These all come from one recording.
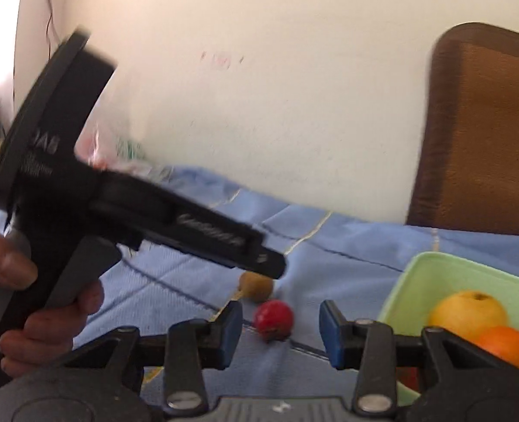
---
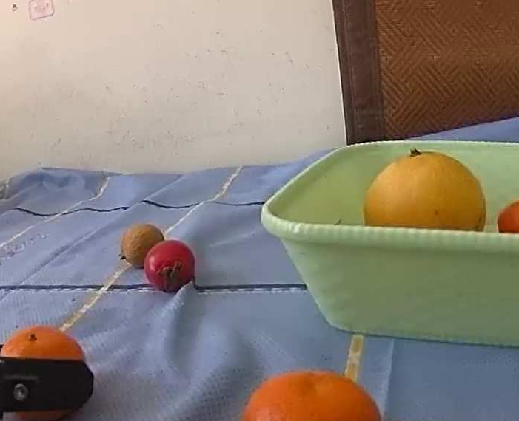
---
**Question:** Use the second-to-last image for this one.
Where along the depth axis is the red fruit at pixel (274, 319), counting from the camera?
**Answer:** Looks like 20.7 centimeters.

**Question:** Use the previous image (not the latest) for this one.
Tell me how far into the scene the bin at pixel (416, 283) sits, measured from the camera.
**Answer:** I'd estimate 22.0 centimeters.

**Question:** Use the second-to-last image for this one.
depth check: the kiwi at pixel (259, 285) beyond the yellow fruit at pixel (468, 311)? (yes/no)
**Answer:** Yes.

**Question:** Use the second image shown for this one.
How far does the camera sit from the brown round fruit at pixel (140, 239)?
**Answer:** Looks like 32.7 centimeters.

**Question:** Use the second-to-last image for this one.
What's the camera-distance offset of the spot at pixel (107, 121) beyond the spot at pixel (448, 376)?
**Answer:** Roughly 39.2 centimeters farther from the camera.

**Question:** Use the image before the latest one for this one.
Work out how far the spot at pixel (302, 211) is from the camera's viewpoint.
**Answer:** It's about 45.3 centimeters away.

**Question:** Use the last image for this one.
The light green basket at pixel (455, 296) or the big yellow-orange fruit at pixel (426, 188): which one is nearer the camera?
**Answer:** The light green basket is closer to the camera.

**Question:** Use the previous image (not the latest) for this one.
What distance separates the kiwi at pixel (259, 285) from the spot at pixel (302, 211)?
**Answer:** Estimated: 22.2 centimeters.

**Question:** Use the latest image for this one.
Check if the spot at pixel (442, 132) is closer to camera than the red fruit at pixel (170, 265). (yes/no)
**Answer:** No.

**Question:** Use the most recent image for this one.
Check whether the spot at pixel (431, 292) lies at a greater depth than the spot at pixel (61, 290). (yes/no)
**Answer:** No.

